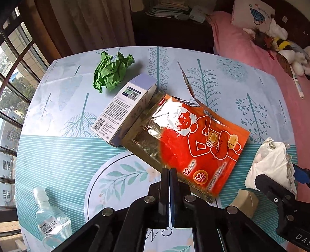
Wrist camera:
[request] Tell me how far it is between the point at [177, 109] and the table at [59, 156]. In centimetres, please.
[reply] 20.5 centimetres
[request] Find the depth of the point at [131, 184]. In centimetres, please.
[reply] 16.6 centimetres
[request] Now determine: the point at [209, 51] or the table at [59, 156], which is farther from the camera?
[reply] The point at [209, 51]
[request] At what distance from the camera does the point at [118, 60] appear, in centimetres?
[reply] 20.6 centimetres
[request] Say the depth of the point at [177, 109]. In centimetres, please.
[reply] 17.4 centimetres
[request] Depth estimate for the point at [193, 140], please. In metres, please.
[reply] 0.165 metres
